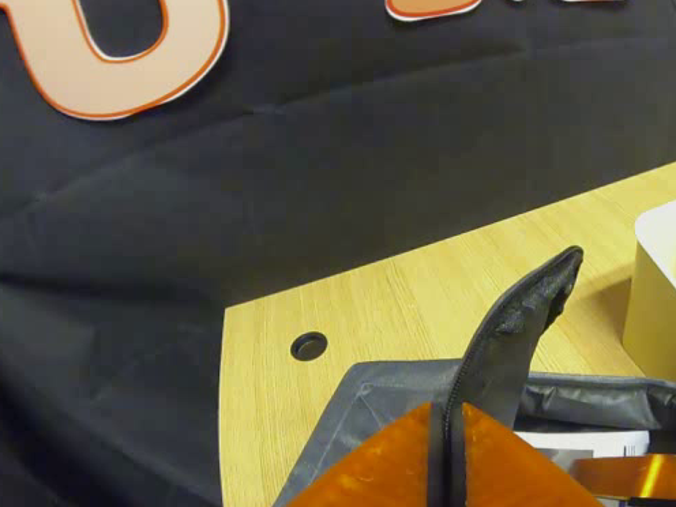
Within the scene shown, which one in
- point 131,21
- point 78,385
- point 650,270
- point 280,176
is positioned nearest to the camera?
point 650,270

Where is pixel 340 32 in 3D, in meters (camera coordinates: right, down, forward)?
(-0.010, -0.274, 0.424)

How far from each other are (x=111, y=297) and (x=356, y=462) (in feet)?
2.015

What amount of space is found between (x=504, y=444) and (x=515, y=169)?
1.918 ft

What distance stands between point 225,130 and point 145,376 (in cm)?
49.1

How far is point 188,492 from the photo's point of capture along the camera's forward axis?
2.385 ft

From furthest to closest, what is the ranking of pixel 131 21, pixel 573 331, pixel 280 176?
pixel 280 176
pixel 573 331
pixel 131 21

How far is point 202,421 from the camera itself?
28.90 inches

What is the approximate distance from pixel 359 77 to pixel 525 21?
232 millimetres

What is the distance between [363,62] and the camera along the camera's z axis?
45.5cm

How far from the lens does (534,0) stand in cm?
42.0

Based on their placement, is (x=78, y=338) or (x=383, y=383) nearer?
(x=383, y=383)

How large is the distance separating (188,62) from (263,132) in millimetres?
135

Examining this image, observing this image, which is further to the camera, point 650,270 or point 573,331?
point 573,331

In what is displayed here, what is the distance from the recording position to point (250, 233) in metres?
0.597

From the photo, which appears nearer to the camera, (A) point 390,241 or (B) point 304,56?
(B) point 304,56

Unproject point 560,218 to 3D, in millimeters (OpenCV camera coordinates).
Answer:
(363, -64, 644)

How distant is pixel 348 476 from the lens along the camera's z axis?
0.324 feet

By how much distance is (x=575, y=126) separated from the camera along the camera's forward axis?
0.569 m

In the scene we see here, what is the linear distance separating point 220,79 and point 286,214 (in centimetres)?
22.5

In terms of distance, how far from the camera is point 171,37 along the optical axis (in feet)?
1.273

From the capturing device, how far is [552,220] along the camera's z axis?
64.7cm

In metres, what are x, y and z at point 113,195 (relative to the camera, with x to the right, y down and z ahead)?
(-0.296, -0.079, 0.510)
